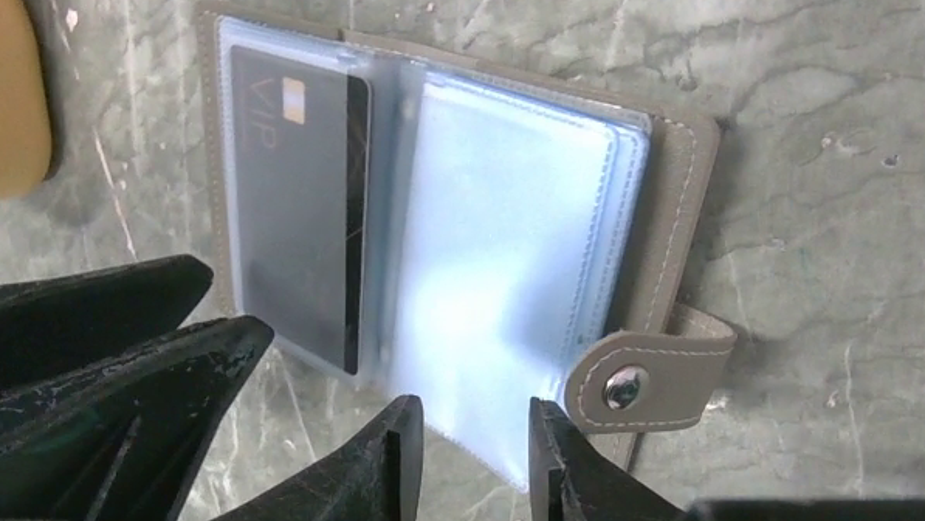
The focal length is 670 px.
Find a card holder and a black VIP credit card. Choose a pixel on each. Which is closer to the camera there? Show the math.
Card holder: at (536, 179), depth ≈ 15.0 cm
Black VIP credit card: at (299, 104), depth ≈ 17.7 cm
Compare the depths: 15.0 < 17.7
Answer: card holder
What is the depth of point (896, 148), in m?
0.12
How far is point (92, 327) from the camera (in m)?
0.19
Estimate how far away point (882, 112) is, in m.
0.12
